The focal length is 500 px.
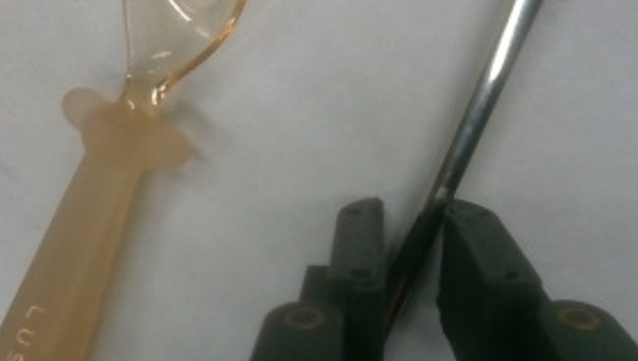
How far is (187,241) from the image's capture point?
115 millimetres

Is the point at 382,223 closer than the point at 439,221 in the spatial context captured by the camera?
Yes

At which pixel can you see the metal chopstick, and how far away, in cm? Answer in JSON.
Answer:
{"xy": [496, 69], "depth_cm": 10.2}

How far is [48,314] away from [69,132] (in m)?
0.040

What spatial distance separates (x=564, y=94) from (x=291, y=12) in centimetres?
6.0

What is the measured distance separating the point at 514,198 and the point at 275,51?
61 millimetres

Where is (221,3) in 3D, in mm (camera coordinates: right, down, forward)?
(-20, -37, 109)

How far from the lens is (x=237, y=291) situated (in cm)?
11.5

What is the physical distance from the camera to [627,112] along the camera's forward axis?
9.9cm

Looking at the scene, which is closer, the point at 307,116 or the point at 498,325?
the point at 498,325

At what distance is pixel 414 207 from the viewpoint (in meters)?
0.107

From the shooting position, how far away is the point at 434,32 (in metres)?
0.103

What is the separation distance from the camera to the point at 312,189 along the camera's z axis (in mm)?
110

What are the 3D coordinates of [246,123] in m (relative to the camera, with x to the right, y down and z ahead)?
(-0.015, -0.012, 0.111)

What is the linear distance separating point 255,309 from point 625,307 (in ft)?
0.276

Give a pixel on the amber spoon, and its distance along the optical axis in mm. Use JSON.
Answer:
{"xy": [80, 262], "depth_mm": 106}

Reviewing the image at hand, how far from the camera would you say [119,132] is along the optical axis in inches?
4.12

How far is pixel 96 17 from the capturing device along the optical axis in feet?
0.370
